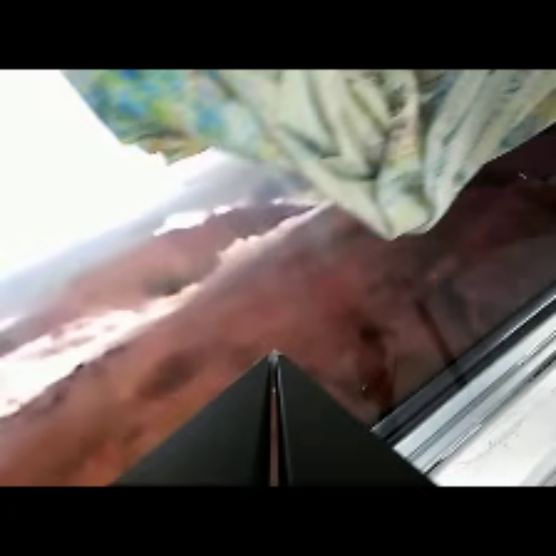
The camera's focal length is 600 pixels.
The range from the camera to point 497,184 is 25.7 in.
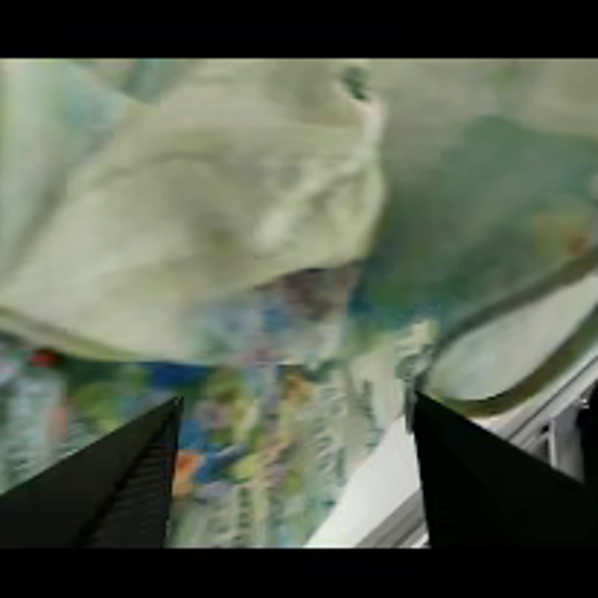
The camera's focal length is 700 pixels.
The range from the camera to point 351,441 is 15.1 in.
